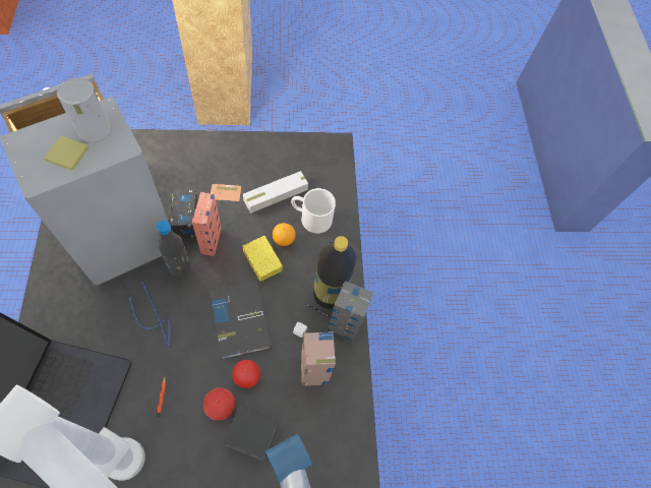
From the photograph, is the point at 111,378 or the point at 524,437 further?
the point at 524,437

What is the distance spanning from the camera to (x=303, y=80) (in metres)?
2.700

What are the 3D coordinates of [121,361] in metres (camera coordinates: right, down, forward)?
(-0.505, 0.291, 1.324)

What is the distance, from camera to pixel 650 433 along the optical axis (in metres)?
2.039

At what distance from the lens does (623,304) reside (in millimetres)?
2276

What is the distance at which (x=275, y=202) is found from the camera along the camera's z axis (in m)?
1.573

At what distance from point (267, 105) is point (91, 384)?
1.688 meters

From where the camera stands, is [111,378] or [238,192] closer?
[111,378]

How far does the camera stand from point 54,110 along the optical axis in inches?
47.14

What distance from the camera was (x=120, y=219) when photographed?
4.057 feet

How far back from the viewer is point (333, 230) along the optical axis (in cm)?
155.0

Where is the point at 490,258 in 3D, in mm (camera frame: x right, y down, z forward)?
(718, 64, 2325)

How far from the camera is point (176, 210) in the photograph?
145.4 cm

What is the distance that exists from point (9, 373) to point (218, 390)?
47.3 cm

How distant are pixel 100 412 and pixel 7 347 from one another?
0.255 metres

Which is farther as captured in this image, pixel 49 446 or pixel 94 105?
pixel 94 105

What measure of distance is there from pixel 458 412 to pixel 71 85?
1.689 meters
